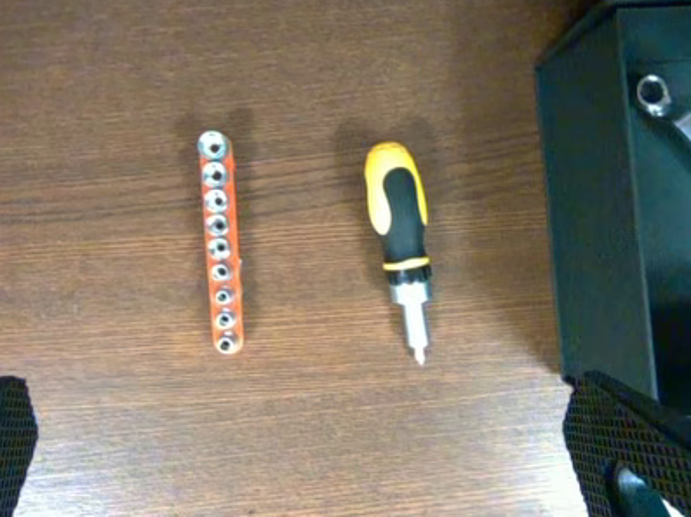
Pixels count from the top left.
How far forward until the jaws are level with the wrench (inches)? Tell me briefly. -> 9.4 inches from the fingertips.
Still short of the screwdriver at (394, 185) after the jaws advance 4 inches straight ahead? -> yes
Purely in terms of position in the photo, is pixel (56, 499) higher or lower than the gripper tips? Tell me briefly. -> In the photo, pixel (56, 499) appears lower than the gripper tips.
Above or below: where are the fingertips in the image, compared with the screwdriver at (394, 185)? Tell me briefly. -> The fingertips appear below the screwdriver at (394, 185) in the image.
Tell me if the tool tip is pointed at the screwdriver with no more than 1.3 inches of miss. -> no
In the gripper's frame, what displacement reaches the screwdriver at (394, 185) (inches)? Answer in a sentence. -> It's 1.8 inches right, 1.8 inches down and 7.7 inches forward in the gripper's frame.
